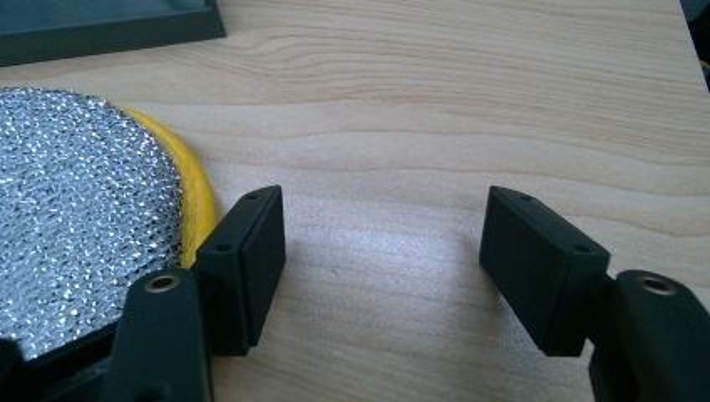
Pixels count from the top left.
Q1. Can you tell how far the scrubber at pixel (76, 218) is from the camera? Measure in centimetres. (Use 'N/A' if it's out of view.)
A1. I'd say 8.3 centimeters.

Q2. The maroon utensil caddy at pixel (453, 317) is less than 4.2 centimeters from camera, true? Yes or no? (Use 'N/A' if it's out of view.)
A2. N/A

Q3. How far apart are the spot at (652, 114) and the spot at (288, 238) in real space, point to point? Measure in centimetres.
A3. Straight line: 14.2 centimeters.

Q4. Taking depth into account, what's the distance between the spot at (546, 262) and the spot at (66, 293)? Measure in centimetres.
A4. Estimated: 9.7 centimeters.

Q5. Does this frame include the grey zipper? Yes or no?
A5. No.

